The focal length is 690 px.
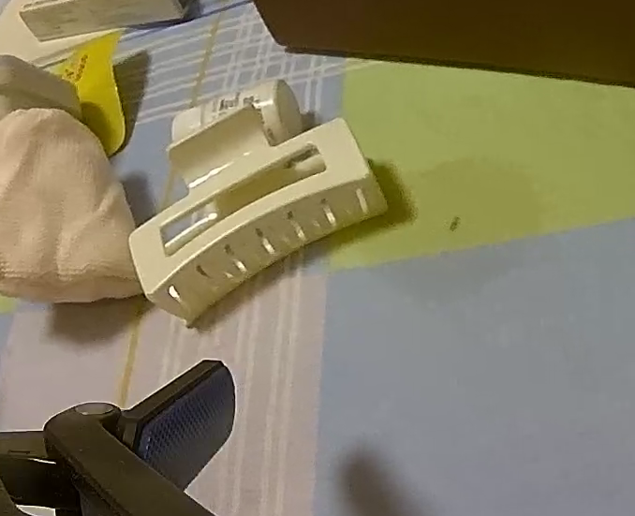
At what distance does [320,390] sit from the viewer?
0.701 ft

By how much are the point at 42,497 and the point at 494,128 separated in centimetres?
20.1

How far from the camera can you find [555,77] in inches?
9.60

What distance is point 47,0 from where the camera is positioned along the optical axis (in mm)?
391

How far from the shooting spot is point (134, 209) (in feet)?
0.962

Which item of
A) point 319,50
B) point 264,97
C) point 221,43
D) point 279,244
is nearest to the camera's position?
point 279,244

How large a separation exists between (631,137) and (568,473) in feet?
0.384

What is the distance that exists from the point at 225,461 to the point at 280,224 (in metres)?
0.078

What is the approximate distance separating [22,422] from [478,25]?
23.0 cm

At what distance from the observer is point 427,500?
0.183 metres

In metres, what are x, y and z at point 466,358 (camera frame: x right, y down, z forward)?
(0.043, 0.030, 0.201)

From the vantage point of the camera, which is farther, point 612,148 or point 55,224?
point 55,224

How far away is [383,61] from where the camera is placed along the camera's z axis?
285 mm

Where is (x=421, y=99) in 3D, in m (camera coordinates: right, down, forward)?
(0.040, -0.061, 0.264)

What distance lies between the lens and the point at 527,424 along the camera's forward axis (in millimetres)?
183

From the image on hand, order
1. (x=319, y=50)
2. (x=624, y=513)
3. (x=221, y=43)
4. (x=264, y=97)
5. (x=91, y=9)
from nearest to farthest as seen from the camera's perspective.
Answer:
(x=624, y=513) → (x=264, y=97) → (x=319, y=50) → (x=221, y=43) → (x=91, y=9)

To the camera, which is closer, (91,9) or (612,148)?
(612,148)

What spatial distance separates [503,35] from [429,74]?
0.131 ft

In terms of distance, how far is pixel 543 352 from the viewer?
19.2 centimetres

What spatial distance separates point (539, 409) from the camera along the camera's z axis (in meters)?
0.183

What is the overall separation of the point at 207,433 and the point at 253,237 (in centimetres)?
11.4

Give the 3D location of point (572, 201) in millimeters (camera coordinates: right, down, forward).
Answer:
(82, -18, 214)
